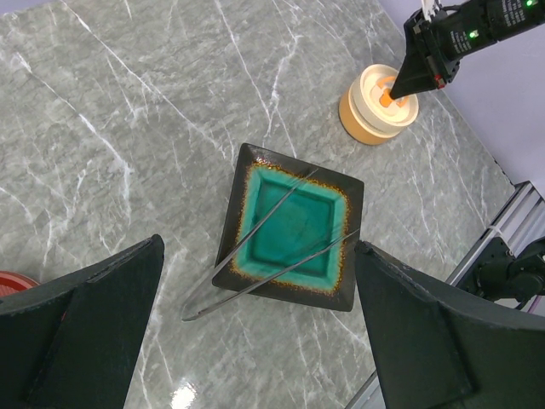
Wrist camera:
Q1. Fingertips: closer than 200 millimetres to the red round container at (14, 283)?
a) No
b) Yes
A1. a

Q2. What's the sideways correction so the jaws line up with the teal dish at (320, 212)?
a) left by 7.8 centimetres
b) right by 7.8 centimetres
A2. b

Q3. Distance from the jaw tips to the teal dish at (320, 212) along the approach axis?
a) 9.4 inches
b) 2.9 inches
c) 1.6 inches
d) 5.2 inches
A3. a

